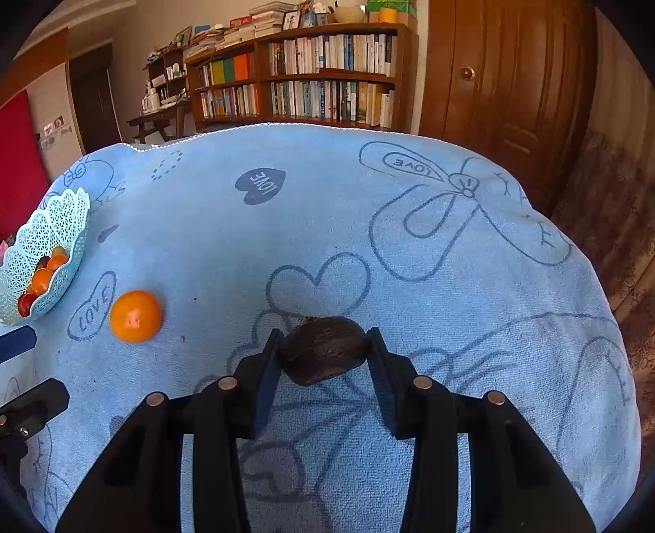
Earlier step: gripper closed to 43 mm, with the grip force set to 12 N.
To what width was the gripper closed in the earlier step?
43 mm

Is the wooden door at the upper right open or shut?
Shut

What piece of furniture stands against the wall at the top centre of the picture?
A wooden bookcase

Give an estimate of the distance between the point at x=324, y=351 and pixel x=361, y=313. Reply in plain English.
roughly 0.073 metres

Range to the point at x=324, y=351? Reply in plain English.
The depth is 0.097 metres.

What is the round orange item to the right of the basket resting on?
It is resting on the blue patterned cloth.

